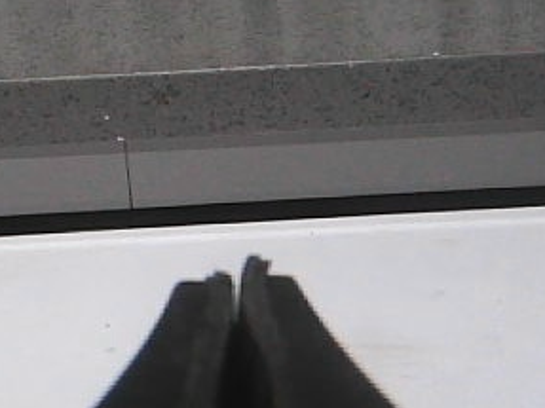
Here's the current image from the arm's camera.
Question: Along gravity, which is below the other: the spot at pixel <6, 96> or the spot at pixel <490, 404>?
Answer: the spot at pixel <490, 404>

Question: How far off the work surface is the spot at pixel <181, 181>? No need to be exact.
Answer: 1 in

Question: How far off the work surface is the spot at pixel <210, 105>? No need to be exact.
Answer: 3 in

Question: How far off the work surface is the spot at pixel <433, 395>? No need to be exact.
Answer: 0 in

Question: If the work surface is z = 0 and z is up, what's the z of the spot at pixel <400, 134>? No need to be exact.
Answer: 2 in

